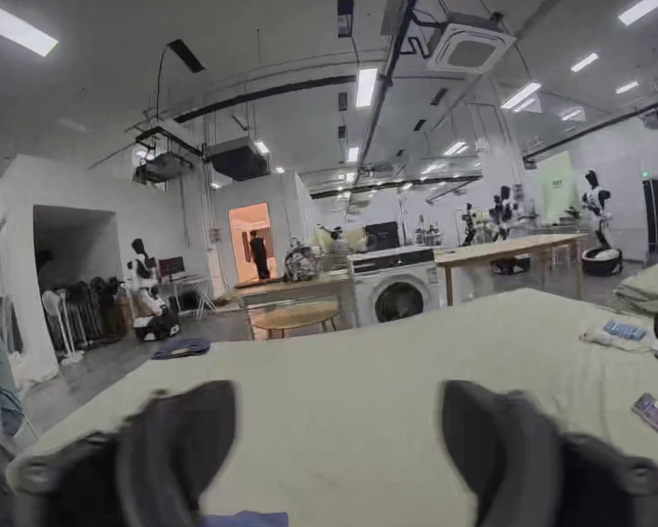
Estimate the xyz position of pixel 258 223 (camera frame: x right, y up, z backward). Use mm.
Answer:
(-2027, 1137, -7084)

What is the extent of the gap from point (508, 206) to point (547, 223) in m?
1.30

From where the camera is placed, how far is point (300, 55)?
176.19 inches

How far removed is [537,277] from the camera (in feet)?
10.90

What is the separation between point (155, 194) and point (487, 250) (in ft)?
22.05

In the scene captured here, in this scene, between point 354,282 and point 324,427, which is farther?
point 354,282

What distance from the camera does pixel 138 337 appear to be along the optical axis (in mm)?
3167

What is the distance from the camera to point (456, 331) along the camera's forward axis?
3.019 ft

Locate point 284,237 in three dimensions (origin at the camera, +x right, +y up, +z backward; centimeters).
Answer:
(-120.4, 70.5, -676.9)

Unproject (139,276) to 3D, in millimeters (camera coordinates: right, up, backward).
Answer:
(-2886, -186, -3215)

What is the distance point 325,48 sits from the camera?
4359 mm

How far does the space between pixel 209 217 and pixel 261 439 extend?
6.84m

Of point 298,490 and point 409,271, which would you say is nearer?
point 298,490

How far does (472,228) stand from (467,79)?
452.4 centimetres

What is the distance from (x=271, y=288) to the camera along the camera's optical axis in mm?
1877

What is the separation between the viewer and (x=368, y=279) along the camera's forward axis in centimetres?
170.9

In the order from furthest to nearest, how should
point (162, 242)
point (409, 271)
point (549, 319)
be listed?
point (162, 242), point (409, 271), point (549, 319)

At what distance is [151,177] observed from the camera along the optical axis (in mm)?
5174

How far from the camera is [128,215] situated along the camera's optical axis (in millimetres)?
4287

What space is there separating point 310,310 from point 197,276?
4884 millimetres

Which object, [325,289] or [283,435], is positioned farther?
[325,289]

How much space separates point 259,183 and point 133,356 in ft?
17.61

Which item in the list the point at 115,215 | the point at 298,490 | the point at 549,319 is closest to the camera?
the point at 298,490
